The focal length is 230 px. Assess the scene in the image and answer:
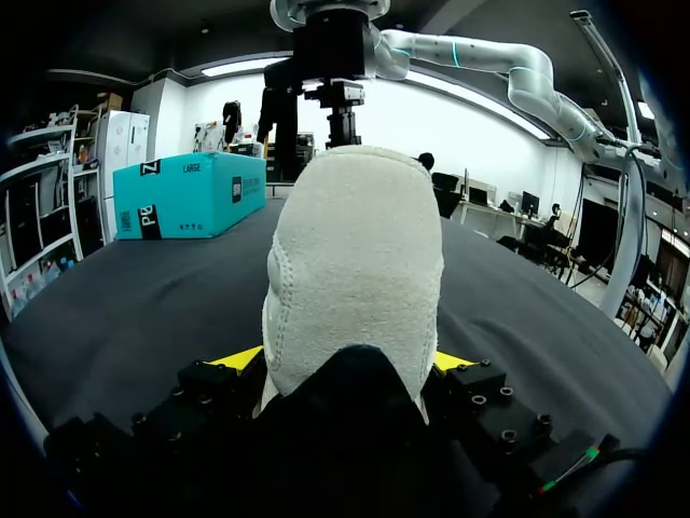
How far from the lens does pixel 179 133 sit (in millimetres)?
2434

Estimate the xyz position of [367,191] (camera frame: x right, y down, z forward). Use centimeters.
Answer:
(0.8, -2.5, 7.6)

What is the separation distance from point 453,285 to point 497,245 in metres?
0.365

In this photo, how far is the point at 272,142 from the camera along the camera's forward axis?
235.0cm

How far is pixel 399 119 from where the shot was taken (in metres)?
2.767

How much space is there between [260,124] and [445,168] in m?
2.733

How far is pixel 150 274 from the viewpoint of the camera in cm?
21.3

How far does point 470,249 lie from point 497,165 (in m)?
3.943

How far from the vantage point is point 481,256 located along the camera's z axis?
0.391m

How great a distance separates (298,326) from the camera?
0.075 m

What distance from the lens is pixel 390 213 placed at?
7.5 centimetres

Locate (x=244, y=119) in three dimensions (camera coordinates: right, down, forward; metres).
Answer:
(-1.439, -2.111, 2.594)

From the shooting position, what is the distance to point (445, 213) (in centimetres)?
200.7

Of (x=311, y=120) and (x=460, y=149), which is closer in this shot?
(x=311, y=120)

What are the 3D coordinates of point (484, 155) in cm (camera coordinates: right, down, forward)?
(237.7, -182.4, 297.2)

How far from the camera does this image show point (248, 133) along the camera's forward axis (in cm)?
266.7

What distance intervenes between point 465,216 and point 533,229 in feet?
3.585

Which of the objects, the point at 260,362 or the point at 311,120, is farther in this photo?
the point at 311,120

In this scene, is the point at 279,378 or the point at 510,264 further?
the point at 510,264

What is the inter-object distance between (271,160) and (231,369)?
9.316 feet

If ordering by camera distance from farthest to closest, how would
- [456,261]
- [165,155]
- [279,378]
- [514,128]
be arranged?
[514,128] > [165,155] > [456,261] > [279,378]

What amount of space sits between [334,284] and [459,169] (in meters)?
3.846

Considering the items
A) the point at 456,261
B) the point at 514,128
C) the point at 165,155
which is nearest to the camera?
the point at 456,261
